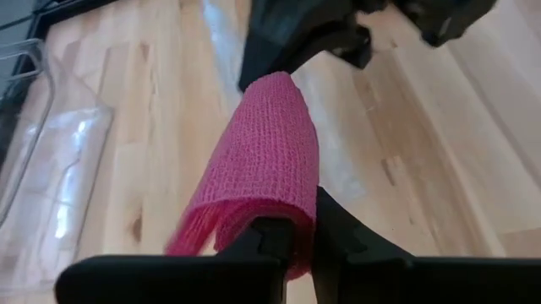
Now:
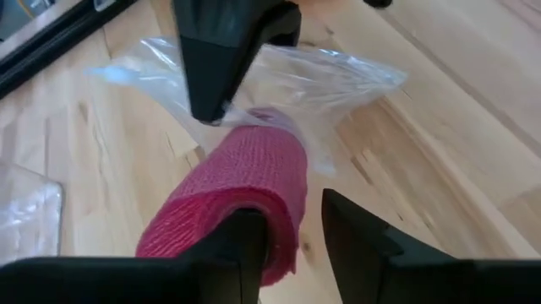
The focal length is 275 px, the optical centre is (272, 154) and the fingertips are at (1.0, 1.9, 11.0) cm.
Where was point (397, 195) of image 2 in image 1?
[413, 201]
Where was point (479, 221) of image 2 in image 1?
[478, 242]
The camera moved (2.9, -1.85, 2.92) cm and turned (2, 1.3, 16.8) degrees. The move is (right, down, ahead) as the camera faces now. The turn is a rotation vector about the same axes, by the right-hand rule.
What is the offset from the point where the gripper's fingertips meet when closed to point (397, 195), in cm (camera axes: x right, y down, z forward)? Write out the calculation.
In image 1: (413, 201)
Lens distortion: small
With the camera's turn undone = (413, 201) rotated by (-2, -1.3, -16.8) degrees = (415, 169)
Disparity in y = 169 - 195 = -26 px
Pixels from centre = 169 - 154 = 15 px
Depth = (focal length * move down - pixels from centre * move ahead) / disparity = (275 * (-1.85) - 15 * 2.92) / (-26) = (-508.75 - 43.8) / (-26) = -552.55 / (-26) = 21.3 cm
Right of the camera = (x - centre x) * depth / focal length = (397 - 272) * 21.3 / 275 = 9.7 cm
Down from the camera = (y - centre y) * depth / focal length = (195 - 154) * 21.3 / 275 = 3.2 cm
Offset = (right, down, depth) - fingertips = (9.7, 3.2, 21.3) - (1.0, 1.9, 11.0) = (8.7, 1.3, 10.3) cm
Between the fingers? no
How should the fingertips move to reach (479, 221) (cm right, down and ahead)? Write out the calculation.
In image 1: (478, 242)
Lens distortion: small
With the camera's turn undone = (478, 242) rotated by (-2, -1.3, -16.8) degrees = (488, 189)
Disparity in y = 189 - 221 = -32 px
Pixels from centre = 189 - 154 = 35 px
Depth = (focal length * move down - pixels from centre * move ahead) / disparity = (275 * (-1.85) - 35 * 2.92) / (-32) = (-508.75 - 102.2) / (-32) = -610.95 / (-32) = 19.1 cm
Right of the camera ~ 14.6 cm
Down from the camera ~ 4.7 cm
Offset = (right, down, depth) - fingertips = (14.6, 4.7, 19.1) - (1.0, 1.9, 11.0) = (13.6, 2.8, 8.1) cm
Between the fingers? no
